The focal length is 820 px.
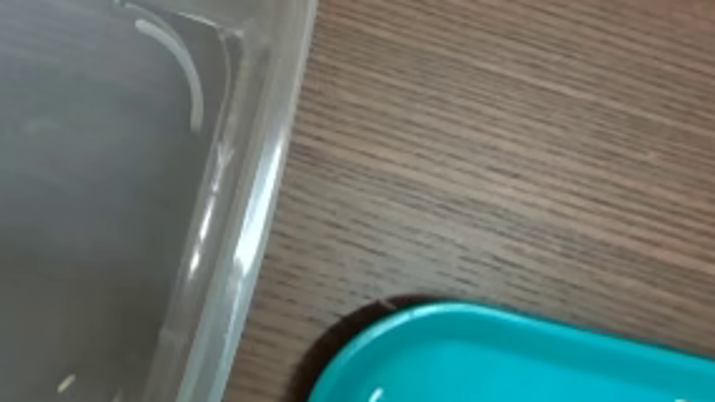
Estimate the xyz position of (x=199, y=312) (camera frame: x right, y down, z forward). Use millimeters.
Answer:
(-51, 36, 258)

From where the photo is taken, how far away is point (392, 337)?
26.3cm

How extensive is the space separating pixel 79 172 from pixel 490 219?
0.136 metres

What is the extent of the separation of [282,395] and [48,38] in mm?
138

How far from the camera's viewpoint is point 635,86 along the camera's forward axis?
0.949ft

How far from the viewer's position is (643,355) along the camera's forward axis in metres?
0.274

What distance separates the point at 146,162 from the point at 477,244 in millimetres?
112

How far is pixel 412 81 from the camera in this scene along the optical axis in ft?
0.909

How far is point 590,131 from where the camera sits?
11.26 inches

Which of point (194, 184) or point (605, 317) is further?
point (605, 317)

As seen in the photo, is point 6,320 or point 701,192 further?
point 701,192

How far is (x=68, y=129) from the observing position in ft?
0.838

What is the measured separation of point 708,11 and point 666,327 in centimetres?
10.7

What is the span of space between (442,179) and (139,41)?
0.356 feet

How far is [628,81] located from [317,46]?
10.5 cm

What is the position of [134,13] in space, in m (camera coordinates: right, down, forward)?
(-0.072, -0.060, 0.260)

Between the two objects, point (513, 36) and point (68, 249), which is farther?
point (513, 36)

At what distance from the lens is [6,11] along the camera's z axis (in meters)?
0.254

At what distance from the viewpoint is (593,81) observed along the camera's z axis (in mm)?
287

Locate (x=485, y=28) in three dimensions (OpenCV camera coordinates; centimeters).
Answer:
(4.1, -5.6, 28.2)

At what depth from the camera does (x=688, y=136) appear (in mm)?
291
